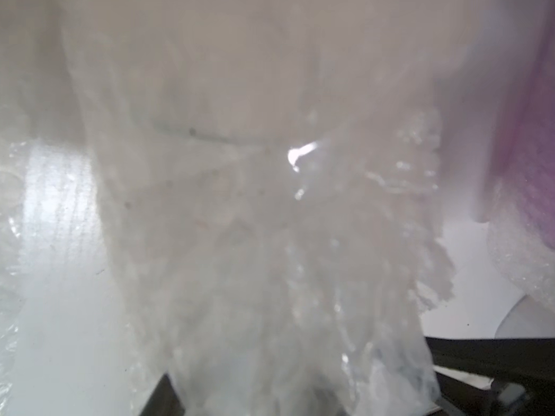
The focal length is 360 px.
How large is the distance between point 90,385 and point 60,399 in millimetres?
13

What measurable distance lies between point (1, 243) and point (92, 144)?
0.044 meters

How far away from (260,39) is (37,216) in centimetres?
9.1

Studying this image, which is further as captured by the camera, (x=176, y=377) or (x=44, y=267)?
(x=44, y=267)

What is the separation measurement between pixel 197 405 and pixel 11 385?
110 millimetres

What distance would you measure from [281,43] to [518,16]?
12.9cm

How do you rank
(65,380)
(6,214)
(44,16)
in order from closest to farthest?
(44,16), (6,214), (65,380)

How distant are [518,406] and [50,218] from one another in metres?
0.217

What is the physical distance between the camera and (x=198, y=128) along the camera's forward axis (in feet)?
0.384

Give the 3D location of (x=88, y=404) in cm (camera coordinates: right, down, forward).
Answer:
(-9.2, 8.9, 16.9)

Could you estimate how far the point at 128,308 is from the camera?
150 millimetres

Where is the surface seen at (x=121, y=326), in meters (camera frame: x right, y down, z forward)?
(-0.070, 0.049, 0.154)

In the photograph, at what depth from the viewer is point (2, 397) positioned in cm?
14.0

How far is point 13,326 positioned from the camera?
126 mm

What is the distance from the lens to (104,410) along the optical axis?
7.00 inches

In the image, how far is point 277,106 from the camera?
126 millimetres

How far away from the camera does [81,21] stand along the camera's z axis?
87 millimetres

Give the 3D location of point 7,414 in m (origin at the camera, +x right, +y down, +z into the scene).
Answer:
(-0.117, 0.083, 0.147)

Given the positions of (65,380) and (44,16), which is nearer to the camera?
(44,16)

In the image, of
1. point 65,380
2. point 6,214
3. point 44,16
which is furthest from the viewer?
point 65,380

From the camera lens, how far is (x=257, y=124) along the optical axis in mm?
126

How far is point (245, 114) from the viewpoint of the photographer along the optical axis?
0.398 ft
